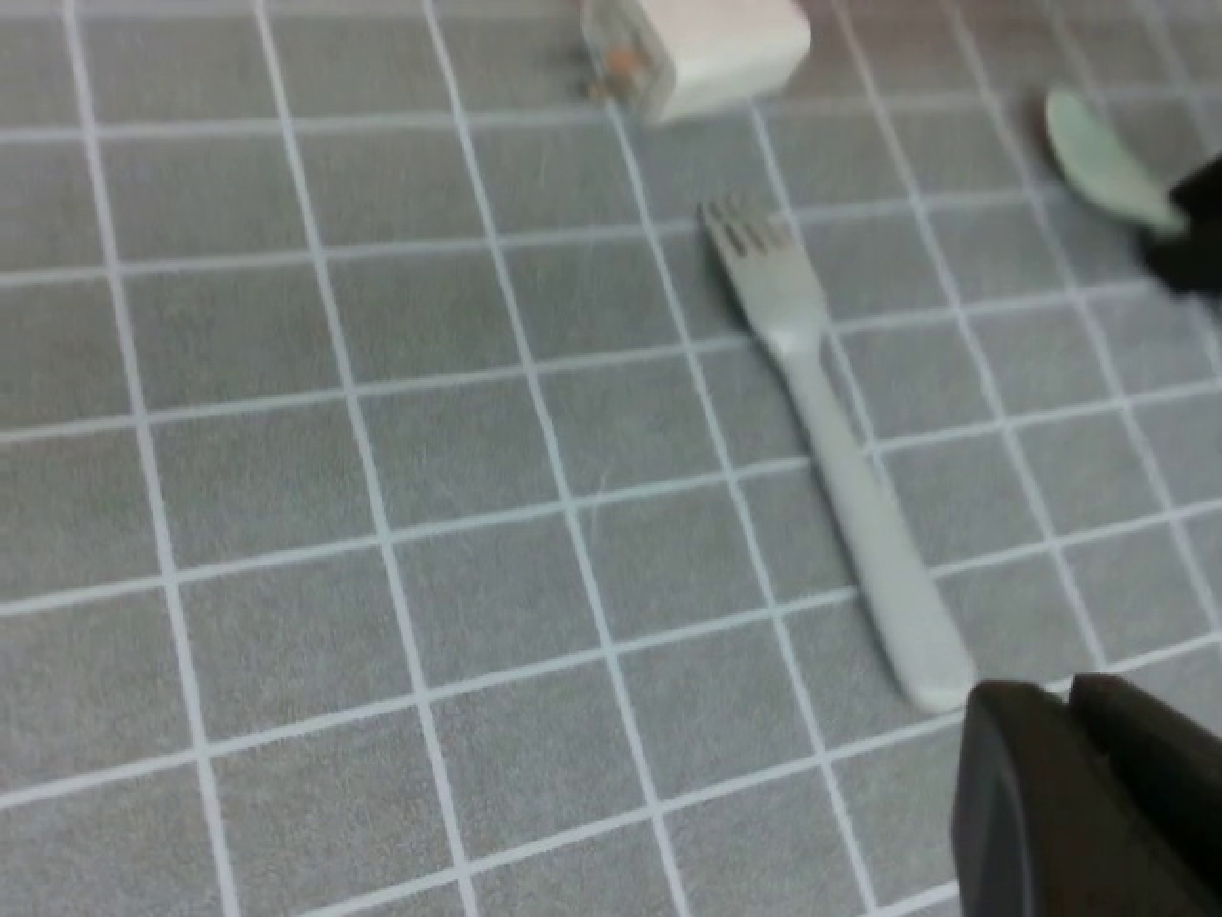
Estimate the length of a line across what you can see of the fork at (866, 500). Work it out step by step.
True size ~ 16.4 cm
Edge pixels: (739, 200), (955, 708)
Apparent size = sqrt((955 - 739)**2 + (708 - 200)**2) = 552 px
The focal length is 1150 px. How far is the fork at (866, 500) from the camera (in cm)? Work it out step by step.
Depth = focal length * true size / apparent size = 1150 * 16.4 / 552 = 34.2 cm
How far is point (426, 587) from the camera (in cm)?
28.3
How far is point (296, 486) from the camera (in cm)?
28.2
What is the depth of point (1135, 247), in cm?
40.9
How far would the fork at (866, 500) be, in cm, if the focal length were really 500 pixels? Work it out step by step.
Depth = focal length * true size / apparent size = 500 * 16.4 / 552 = 14.9 cm
